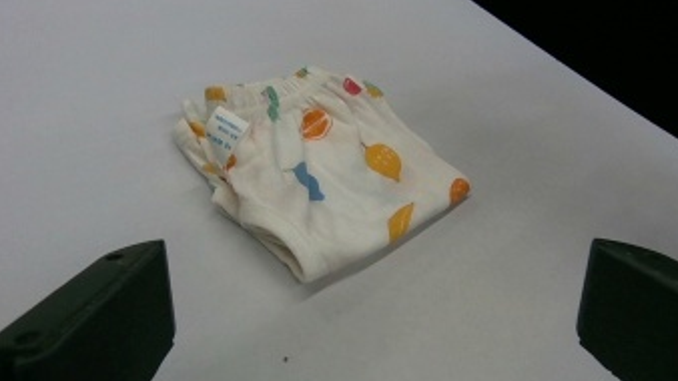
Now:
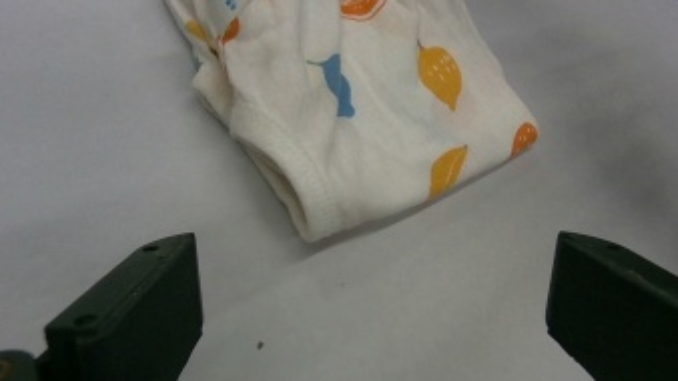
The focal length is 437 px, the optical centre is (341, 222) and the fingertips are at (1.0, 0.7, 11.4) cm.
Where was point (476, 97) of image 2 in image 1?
[414, 169]
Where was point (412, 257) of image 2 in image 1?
[389, 286]
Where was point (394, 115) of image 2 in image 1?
[353, 193]
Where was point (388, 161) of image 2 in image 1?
[354, 222]
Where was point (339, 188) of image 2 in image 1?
[320, 243]
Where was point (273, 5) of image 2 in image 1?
[255, 142]
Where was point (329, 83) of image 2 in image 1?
[301, 180]
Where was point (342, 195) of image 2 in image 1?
[322, 247]
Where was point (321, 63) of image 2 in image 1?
[292, 169]
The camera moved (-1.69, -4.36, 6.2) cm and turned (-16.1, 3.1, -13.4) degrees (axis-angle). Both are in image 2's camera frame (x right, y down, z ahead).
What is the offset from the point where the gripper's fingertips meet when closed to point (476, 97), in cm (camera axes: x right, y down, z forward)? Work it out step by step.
In image 1: (414, 169)
Lens distortion: small
Without the rotation = (414, 169) rotated by (16.1, -3.1, 13.4) degrees = (420, 56)
Disparity in x = 420 − 476 = -56 px
Pixels from centre = 420 − 341 = 79 px
Depth = (focal length × move right − pixels from centre × move ahead) ÷ disparity = (437 × (-1.69) − 79 × 6.2) ÷ (-56) = (-738.53 − 489.8) ÷ (-56) = -1228.33 ÷ (-56) = 21.9 cm
Right of the camera = (x − centre x) × depth ÷ focal length = (476 − 341) × 21.9 ÷ 437 = 6.8 cm
Down from the camera = (y − centre y) × depth ÷ focal length = (97 − 222) × 21.9 ÷ 437 = -6.3 cm
From the fingertips = (right, down, depth) − fingertips = (6.8, -6.3, 21.9) − (1.0, 0.7, 11.4) = (5.8, -7.0, 10.5) cm
Would the fingertips close on that exact spot? no
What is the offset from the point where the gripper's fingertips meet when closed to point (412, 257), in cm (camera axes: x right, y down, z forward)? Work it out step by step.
In image 1: (389, 286)
Lens distortion: small
Without the rotation = (389, 286) rotated by (16.1, -3.1, 13.4) degrees = (363, 170)
Disparity in y = 170 − 257 = -87 px
Pixels from centre = 170 − 222 = -52 px
Depth = (focal length × move down − pixels from centre × move ahead) ÷ disparity = (437 × (-4.36) − (-52) × 6.2) ÷ (-87) = (-1905.32 − (-322.4)) ÷ (-87) = -1582.92 ÷ (-87) = 18.2 cm
Right of the camera = (x − centre x) × depth ÷ focal length = (412 − 341) × 18.2 ÷ 437 = 3.0 cm
Down from the camera = (y − centre y) × depth ÷ focal length = (257 − 222) × 18.2 ÷ 437 = 1.5 cm
From the fingertips = (right, down, depth) − fingertips = (3.0, 1.5, 18.2) − (1.0, 0.7, 11.4) = (2.0, 0.8, 6.8) cm
Would the fingertips close on that exact spot? no
